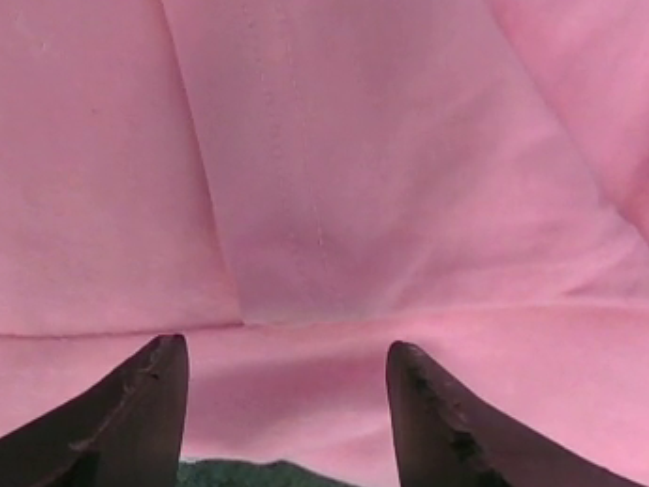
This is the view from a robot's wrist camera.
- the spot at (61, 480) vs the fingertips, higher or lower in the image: Lower
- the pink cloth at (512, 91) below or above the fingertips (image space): Above
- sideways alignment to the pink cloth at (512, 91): Right by 0.049 m
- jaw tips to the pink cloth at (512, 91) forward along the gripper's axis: 0.051 m
